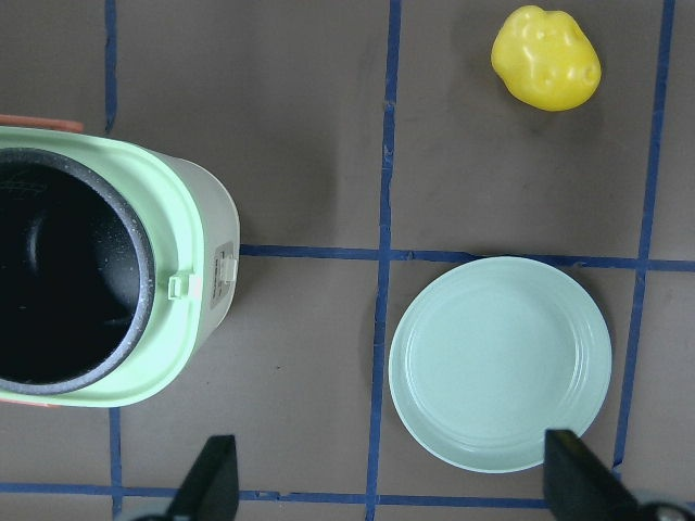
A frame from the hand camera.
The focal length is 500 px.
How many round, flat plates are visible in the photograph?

One

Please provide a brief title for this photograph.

Tabletop with Cooker and Plate

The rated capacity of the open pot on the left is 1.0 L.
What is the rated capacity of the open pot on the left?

1.0 L

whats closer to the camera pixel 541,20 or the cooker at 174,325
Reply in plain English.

Should be the cooker at 174,325.

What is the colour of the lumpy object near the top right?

Yellow

